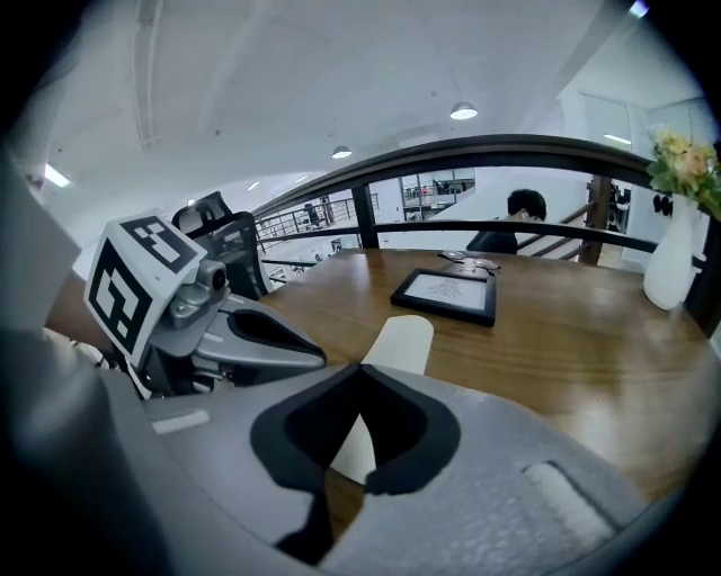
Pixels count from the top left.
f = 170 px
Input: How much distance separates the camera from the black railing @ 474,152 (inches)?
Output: 12.2 inches
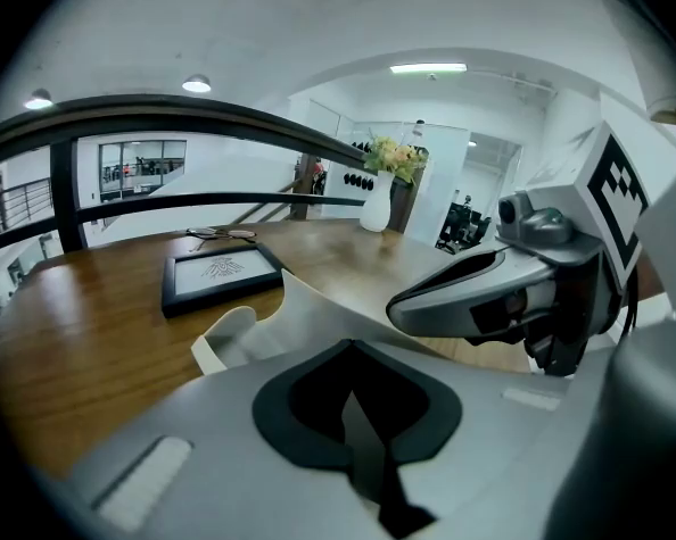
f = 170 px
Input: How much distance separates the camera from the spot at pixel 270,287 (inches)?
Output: 7.9 inches
